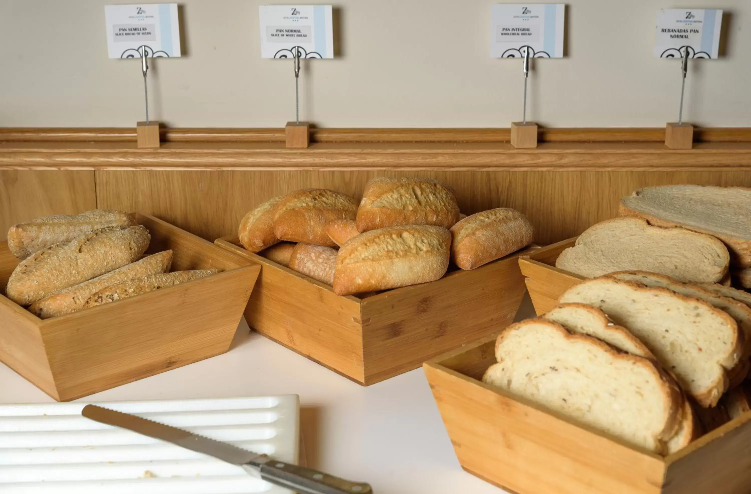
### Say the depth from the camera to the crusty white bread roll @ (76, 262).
113.9 cm.

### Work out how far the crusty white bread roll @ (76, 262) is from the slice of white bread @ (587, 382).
53.4 cm.

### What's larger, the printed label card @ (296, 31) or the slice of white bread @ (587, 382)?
The slice of white bread.

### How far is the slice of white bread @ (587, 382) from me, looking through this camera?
89.1 cm.

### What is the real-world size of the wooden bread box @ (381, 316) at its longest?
26.9 cm.

